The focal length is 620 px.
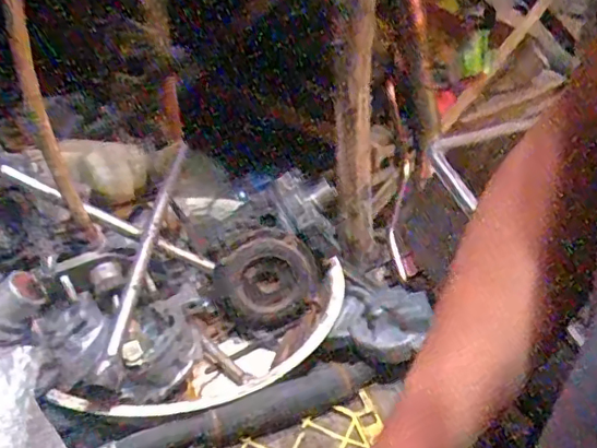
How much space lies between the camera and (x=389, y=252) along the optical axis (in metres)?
0.840

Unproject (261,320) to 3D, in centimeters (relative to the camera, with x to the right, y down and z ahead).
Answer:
(-4.2, 11.2, 72.0)

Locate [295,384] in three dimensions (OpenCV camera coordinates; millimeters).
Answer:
(-3, 158, 609)

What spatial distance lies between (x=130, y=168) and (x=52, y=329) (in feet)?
0.728

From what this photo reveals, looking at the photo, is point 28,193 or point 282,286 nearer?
point 28,193

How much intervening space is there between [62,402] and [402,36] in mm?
552

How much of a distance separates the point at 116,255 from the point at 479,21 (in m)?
0.567

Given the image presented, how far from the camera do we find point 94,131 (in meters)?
0.810

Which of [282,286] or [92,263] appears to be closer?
[92,263]

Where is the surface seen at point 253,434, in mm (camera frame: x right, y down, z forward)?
(-43, 203, 599)

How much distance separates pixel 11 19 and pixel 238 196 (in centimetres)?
37.8

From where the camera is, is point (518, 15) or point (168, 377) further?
point (518, 15)

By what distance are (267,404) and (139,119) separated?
1.272ft

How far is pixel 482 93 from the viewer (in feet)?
2.996

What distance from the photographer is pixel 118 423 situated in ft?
1.850

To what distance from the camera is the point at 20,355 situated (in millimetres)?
439

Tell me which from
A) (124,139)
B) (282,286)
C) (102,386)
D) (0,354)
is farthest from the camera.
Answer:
(124,139)

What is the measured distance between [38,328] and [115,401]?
97 mm

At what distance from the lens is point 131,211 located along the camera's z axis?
75.7 centimetres

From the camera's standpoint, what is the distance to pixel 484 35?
856 millimetres

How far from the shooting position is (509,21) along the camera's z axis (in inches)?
34.32

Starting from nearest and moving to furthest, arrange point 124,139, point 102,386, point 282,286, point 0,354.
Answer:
point 0,354
point 102,386
point 282,286
point 124,139

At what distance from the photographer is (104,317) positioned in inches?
24.72
